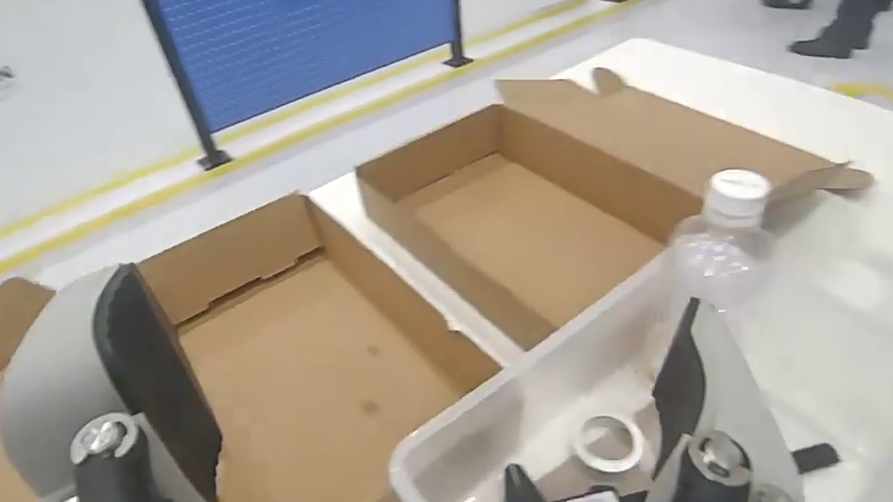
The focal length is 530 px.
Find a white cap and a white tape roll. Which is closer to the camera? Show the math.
White cap: at (736, 199), depth ≈ 28.4 cm
White tape roll: at (609, 432), depth ≈ 38.4 cm
Compare the depths: 28.4 < 38.4
Closer to the camera: white cap
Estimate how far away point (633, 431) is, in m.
0.369
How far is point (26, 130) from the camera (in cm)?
197.8
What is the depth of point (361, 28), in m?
2.590
